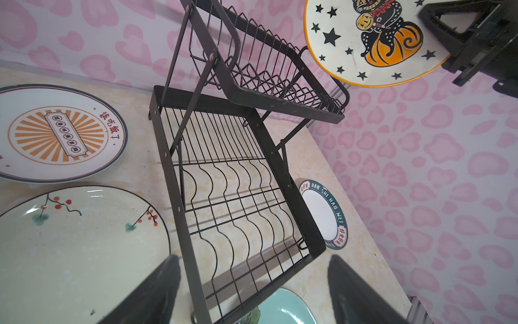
**Would a gripper nudging the star-and-cat plate at (x=371, y=43) straight to the image's vertical midline push it right or left?
[A] right
[B] left**
B

**Does the star-and-cat plate at (x=371, y=43) lie within pixel columns 0 to width / 2?
[A] no
[B] yes**
A

